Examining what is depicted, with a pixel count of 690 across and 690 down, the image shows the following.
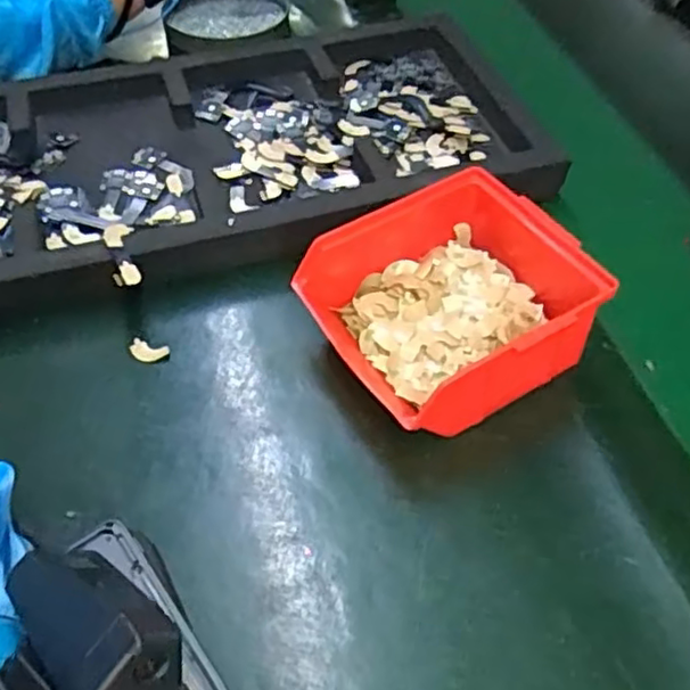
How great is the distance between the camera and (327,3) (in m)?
0.701

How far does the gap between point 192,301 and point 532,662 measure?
0.273 metres

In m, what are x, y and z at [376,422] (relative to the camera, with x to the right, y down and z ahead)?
(0.017, 0.043, 0.398)

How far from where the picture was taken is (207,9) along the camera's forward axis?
2.239 feet

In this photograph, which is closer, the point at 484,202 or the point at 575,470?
the point at 575,470

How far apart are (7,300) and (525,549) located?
0.331 m

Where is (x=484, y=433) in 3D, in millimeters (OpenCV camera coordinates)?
(76, 48, 396)

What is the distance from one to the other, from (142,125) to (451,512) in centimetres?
37.9

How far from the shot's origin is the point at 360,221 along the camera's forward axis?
406mm

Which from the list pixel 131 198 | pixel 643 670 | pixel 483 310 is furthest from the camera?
pixel 131 198

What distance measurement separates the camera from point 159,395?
41.0 centimetres

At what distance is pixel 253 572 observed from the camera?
0.342 meters

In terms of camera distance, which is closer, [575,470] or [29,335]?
[575,470]

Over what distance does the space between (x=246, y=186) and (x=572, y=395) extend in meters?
0.263

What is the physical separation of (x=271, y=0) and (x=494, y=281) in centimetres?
43.3

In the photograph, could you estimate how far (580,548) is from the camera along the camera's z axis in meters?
0.353

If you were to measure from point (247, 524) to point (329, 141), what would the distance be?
0.300 meters

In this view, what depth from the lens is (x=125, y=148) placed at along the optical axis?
54.1cm

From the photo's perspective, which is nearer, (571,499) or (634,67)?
(571,499)

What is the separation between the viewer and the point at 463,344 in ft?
1.335

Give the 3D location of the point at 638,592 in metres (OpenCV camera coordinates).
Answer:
(0.137, 0.116, 0.338)

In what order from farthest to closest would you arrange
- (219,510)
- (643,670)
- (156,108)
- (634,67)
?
(634,67) → (156,108) → (219,510) → (643,670)

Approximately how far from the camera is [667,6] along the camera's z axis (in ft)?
2.396
